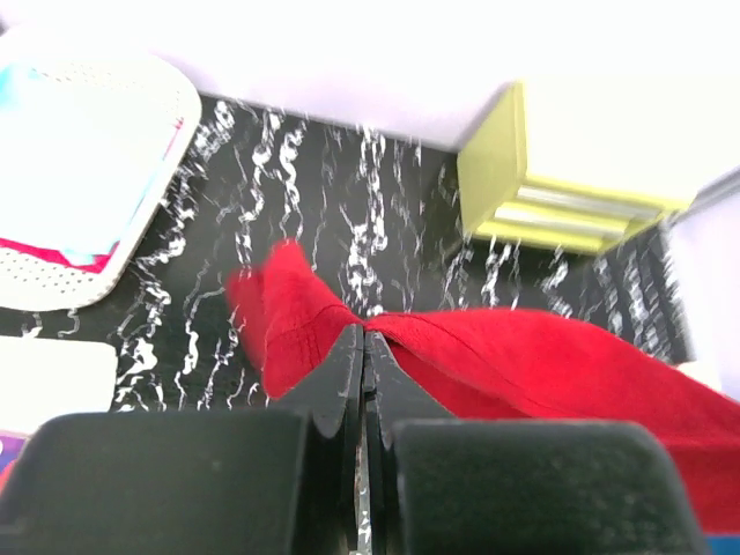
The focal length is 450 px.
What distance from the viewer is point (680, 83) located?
0.633 m

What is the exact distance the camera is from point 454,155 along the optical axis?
0.787 metres

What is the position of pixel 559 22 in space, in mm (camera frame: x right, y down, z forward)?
(231, -320, 551)

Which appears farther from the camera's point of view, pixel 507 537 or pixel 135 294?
pixel 135 294

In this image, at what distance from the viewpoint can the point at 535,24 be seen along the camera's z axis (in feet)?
1.822

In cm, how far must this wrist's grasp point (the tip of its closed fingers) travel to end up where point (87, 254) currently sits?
50.5

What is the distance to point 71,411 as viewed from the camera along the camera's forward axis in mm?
492

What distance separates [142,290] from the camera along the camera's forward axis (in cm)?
56.4

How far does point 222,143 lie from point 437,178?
34.6 centimetres

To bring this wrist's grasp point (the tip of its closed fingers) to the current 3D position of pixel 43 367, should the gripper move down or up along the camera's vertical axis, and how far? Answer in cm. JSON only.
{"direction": "down", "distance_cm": 7.6}

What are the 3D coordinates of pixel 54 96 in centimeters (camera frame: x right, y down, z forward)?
(-40.5, -23.7, 57.0)

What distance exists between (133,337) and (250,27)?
418 millimetres

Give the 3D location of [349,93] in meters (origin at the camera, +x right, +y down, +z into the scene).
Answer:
(-0.033, -0.284, 0.675)

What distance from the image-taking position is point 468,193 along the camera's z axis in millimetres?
727

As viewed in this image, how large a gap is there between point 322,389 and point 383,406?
0.048 ft

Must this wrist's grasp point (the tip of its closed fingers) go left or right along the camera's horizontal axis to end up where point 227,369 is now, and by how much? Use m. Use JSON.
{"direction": "left", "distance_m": 0.178}

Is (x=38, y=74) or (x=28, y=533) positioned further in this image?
(x=38, y=74)

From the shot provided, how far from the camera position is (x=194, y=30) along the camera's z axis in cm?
58.2

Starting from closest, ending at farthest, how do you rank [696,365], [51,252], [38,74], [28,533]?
[28,533]
[51,252]
[38,74]
[696,365]

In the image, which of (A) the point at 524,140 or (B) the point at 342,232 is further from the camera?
(B) the point at 342,232

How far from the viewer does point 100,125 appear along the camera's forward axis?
1.907 feet

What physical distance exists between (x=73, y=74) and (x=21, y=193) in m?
0.182

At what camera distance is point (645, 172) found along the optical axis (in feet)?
2.038

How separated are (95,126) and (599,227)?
0.746 m

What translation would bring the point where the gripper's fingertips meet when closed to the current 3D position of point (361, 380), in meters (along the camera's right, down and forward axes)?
(0.000, 0.003, -0.050)

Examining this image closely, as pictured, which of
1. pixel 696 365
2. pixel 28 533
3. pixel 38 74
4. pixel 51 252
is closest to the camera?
pixel 28 533

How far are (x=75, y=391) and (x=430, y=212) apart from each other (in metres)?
0.538
